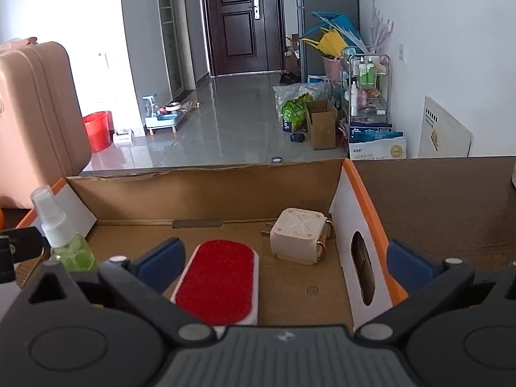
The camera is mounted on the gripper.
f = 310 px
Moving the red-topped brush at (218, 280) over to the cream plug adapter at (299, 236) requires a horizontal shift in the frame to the right.
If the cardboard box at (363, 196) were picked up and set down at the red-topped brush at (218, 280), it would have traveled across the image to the left.
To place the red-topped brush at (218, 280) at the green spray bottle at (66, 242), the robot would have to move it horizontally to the left in the image.
